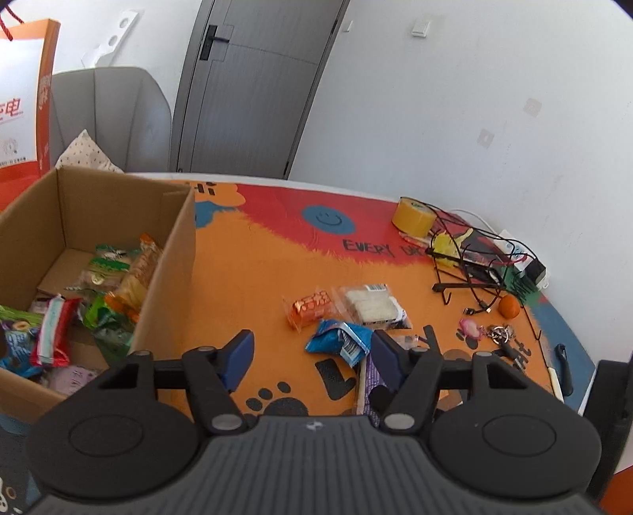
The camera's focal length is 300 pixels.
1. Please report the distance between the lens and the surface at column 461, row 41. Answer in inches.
29.0 inches
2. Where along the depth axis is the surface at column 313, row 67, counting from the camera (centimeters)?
159.2 centimeters
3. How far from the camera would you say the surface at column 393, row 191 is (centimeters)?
113.8 centimeters
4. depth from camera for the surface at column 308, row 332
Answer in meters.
0.283 meters
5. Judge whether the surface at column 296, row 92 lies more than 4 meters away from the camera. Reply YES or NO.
NO
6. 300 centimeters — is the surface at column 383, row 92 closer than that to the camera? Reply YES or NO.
YES
